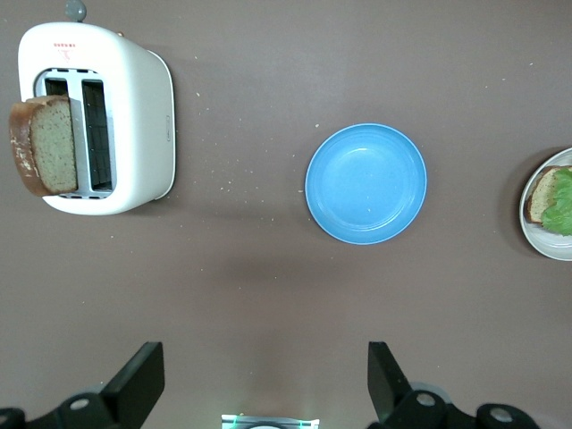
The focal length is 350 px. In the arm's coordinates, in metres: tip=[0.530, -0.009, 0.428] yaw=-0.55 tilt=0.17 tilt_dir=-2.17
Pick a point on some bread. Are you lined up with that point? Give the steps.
Bread: pixel (40, 121)
Where the gripper would land: (284, 188)
Offset right in the image ≈ -0.244 m
Offset up in the image ≈ 0.114 m
Image right, in the arm's axes = (cos(yaw), sin(yaw)) = (cos(-0.55), sin(-0.55)) = (0.853, -0.523)
Image up, in the arm's axes = (-sin(yaw), cos(yaw)) = (0.523, 0.853)
Move = offset right × image right + offset up × image up = -0.244 × (0.853, -0.523) + 0.114 × (0.523, 0.853) = (-0.149, 0.225) m
New position = tip + move = (0.530, -0.009) + (-0.149, 0.225) = (0.381, 0.216) m
Distance to move = √((-0.149)² + 0.225²) = 0.270 m
Lined up (within 0.02 m)? 0.270 ≥ 0.02, so no
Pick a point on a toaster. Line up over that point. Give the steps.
Toaster: pixel (116, 82)
Where the gripper would land: (284, 188)
Offset right in the image ≈ -0.185 m
Offset up in the image ≈ 0.156 m
Image right, in the arm's axes = (cos(yaw), sin(yaw)) = (cos(-0.55), sin(-0.55)) = (0.853, -0.523)
Image up, in the arm's axes = (-sin(yaw), cos(yaw)) = (0.523, 0.853)
Move = offset right × image right + offset up × image up = -0.185 × (0.853, -0.523) + 0.156 × (0.523, 0.853) = (-0.076, 0.230) m
New position = tip + move = (0.530, -0.009) + (-0.076, 0.230) = (0.454, 0.221) m
Distance to move = √((-0.076)² + 0.230²) = 0.242 m
Lined up before moving (within 0.02 m)? 0.242 ≥ 0.02, so no
